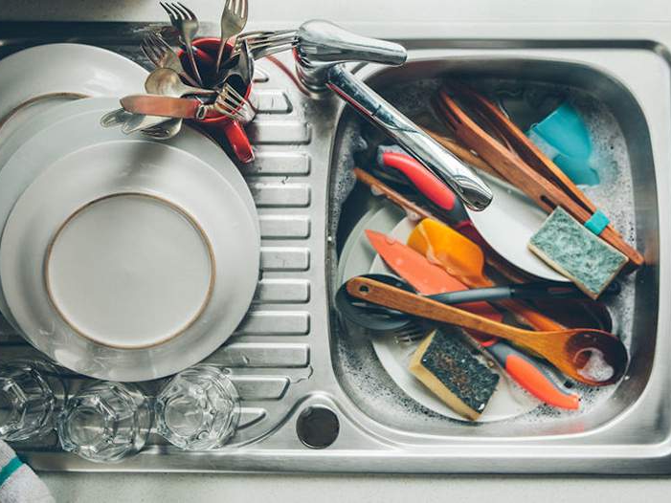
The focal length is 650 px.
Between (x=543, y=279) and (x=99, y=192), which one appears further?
(x=543, y=279)

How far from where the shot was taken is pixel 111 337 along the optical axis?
22.2 inches

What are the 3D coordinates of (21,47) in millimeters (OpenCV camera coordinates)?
(-311, -203, 637)

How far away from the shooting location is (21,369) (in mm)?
605

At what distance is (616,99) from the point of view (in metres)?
0.69

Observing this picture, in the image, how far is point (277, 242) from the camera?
645mm

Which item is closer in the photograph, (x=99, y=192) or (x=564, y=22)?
(x=99, y=192)

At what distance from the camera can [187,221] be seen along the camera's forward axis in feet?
1.83

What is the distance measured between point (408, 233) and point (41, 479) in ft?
1.47

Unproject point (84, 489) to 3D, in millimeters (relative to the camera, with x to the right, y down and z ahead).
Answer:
(-249, 236, 639)

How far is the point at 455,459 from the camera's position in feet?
2.10

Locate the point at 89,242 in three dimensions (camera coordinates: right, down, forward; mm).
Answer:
(-214, -8, 559)

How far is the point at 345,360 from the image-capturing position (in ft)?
2.32

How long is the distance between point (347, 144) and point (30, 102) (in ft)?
1.02

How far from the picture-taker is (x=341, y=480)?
25.4 inches

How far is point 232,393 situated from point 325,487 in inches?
5.3

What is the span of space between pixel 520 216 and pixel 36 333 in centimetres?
49

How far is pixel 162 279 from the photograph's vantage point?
22.4 inches

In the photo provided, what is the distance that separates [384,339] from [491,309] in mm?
120

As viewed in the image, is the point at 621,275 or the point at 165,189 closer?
the point at 165,189

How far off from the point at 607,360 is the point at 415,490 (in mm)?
240
